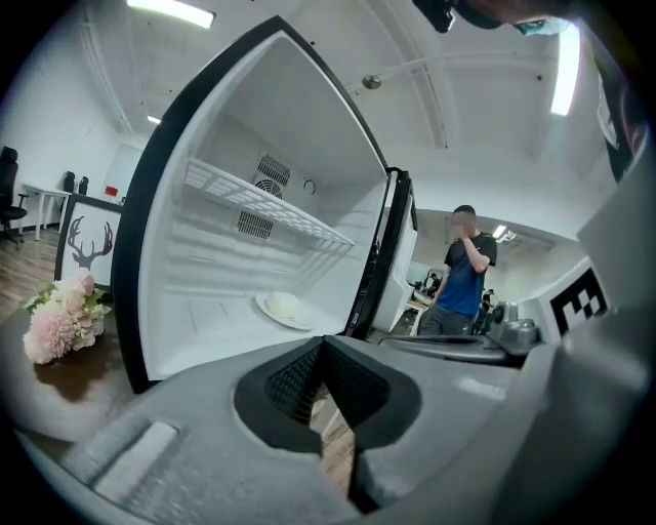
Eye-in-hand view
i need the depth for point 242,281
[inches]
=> In camera coordinates, point 242,281 has a depth of 13.9 in.
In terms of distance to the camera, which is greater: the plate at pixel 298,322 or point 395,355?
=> Of the plate at pixel 298,322 and point 395,355, the one sitting further away is the plate at pixel 298,322.
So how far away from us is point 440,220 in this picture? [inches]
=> From the lens, point 440,220 is about 161.2 in away.
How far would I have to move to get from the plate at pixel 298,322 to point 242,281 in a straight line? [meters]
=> Taking depth into account, the plate at pixel 298,322 and point 242,281 are 0.173 m apart.
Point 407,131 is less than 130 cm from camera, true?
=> no
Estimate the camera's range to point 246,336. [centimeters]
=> From where the picture was taken, point 246,336 is about 21.3 cm away.
